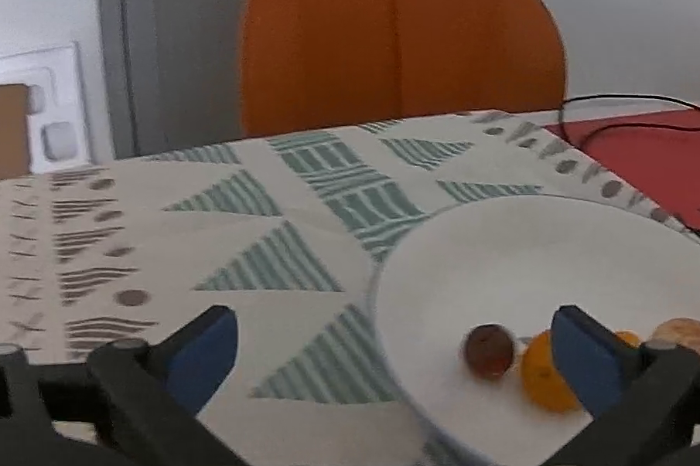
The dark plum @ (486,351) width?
Approx. 0.025 metres.
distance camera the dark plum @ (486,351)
Approx. 0.247 metres.
